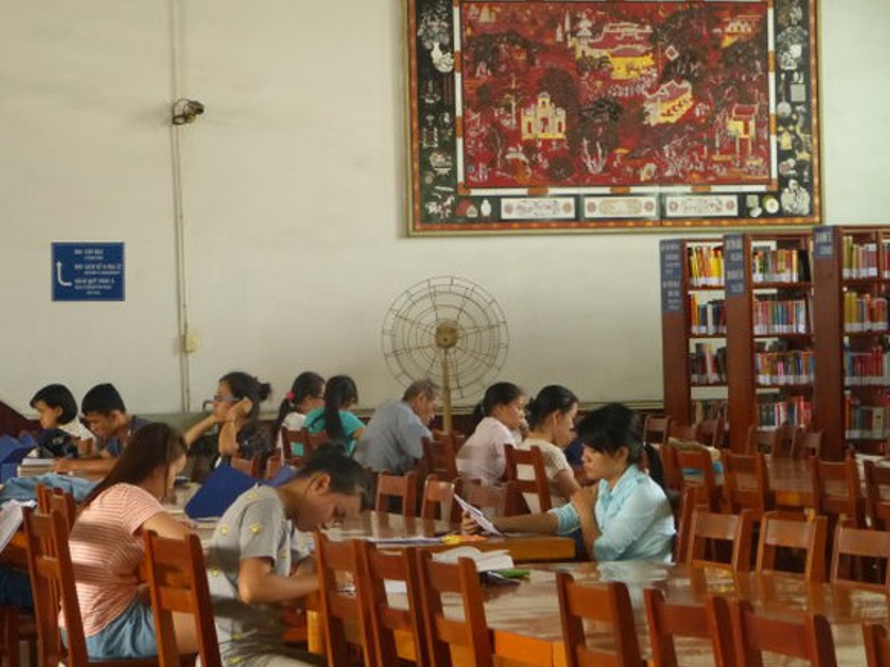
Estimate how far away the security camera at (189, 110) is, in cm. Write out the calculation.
Edges: (170, 111), (204, 111)
True span ≈ 23.1 cm
Span in pixels = 204 − 170 = 34 px
Focal length ≈ 3450 px
Depth = focal length × true span ÷ span in pixels = 3450 × 23.1 ÷ 34 = 2344.0 cm
